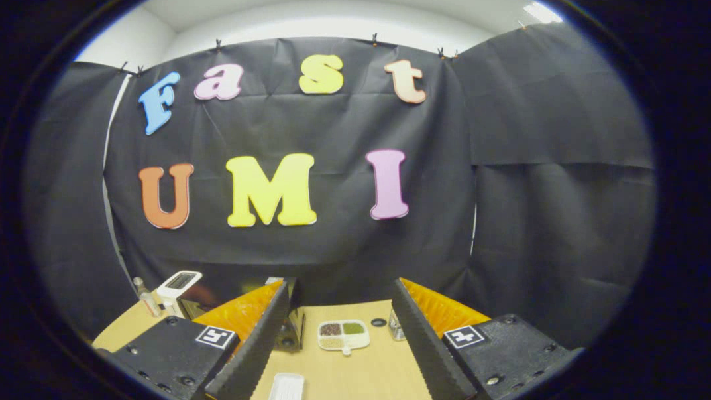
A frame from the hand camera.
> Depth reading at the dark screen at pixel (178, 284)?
roughly 47.2 centimetres
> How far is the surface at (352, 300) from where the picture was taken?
roughly 77.7 centimetres
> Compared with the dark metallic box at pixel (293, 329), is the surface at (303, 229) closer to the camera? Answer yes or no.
no
